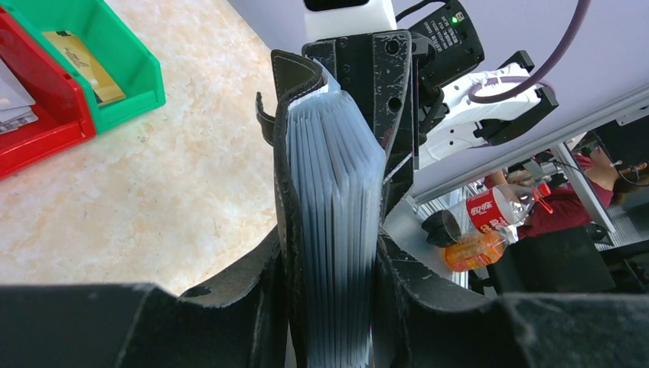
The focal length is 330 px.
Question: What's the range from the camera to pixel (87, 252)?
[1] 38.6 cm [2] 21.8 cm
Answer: 1

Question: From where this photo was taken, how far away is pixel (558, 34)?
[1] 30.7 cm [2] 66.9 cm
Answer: 2

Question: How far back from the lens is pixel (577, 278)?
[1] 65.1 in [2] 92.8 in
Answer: 2

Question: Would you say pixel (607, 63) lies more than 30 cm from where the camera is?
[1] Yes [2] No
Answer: 1

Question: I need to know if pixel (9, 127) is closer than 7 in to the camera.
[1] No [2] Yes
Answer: 1

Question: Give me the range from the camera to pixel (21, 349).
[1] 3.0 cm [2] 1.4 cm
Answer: 1

